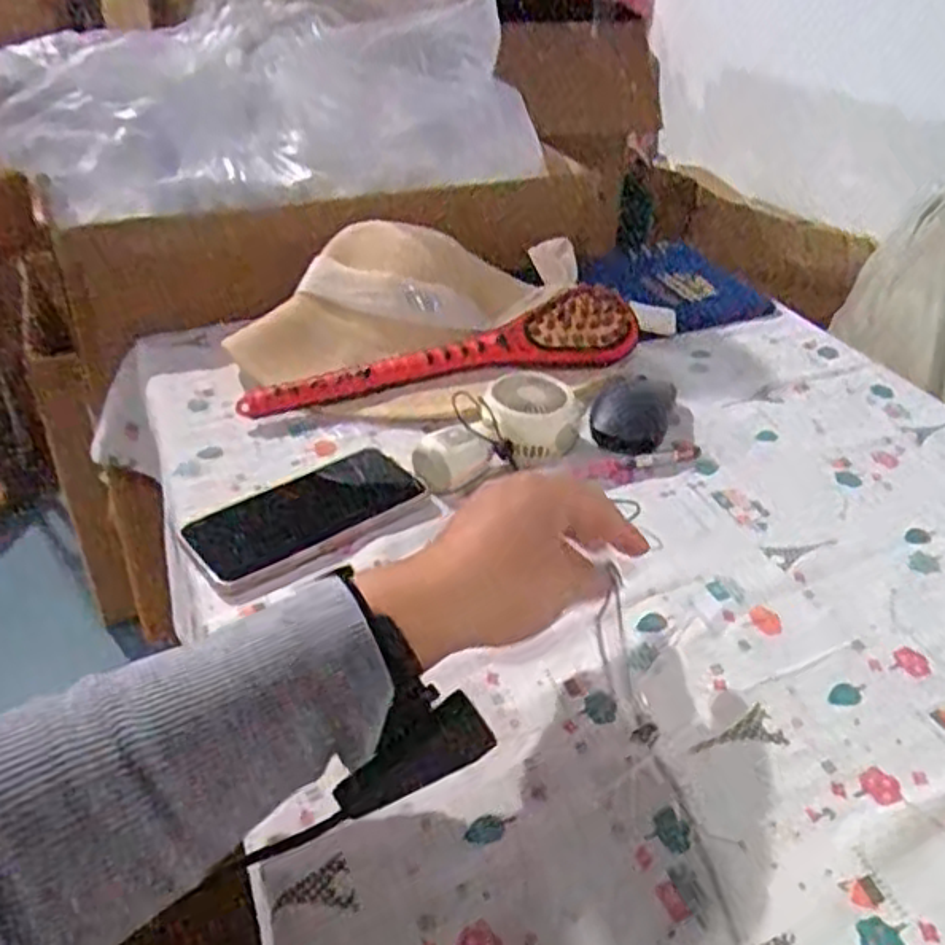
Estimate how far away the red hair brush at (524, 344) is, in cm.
73.9
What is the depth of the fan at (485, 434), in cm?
65.5
